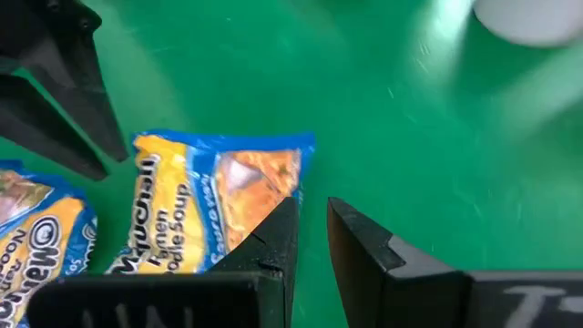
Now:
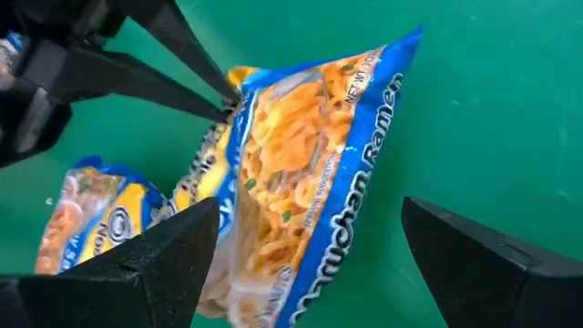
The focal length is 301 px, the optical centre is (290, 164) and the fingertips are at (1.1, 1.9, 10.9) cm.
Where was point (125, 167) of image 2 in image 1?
[57, 179]
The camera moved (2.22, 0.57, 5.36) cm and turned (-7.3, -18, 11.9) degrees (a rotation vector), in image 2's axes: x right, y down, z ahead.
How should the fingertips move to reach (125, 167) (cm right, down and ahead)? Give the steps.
Match in image 1: (57, 179)
Lens distortion: small
Without the rotation = (57, 179) rotated by (7.3, 18, -11.9) degrees = (185, 172)
Shift in x = 185 - 125 = 60 px
Pixels from centre = 185 - 290 = -105 px
Depth = (focal length · move right - pixels from centre · move ahead) / shift = (301 · 2.22 - (-105) · 5.36) / 60 = (668.22 - (-562.8)) / 60 = 1231.02 / 60 = 20.5 cm
Right of the camera ≈ -11.4 cm
Down from the camera ≈ 0.2 cm
Offset = (right, down, depth) - fingertips = (-11.4, 0.2, 20.5) - (1.1, 1.9, 10.9) = (-12.5, -1.7, 9.6) cm
Between the fingers? no
